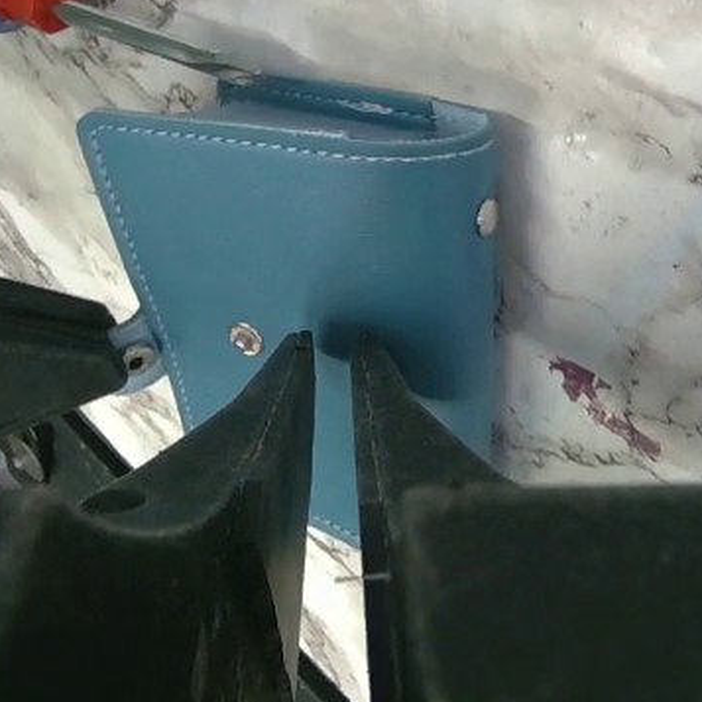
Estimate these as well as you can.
Is the card holder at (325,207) beyond where the jaws end up after a 0.95 in advance along their pointing direction?
No.
